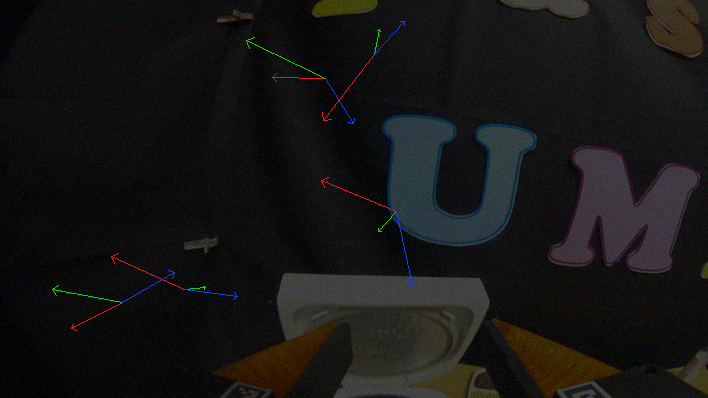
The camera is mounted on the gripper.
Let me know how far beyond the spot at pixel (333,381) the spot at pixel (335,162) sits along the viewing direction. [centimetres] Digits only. 59.1
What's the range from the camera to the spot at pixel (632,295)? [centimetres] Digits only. 42.8
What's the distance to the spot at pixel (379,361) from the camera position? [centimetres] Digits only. 35.7
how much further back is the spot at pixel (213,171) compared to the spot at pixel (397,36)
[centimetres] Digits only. 15.8
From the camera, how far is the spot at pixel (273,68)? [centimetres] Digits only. 70.4
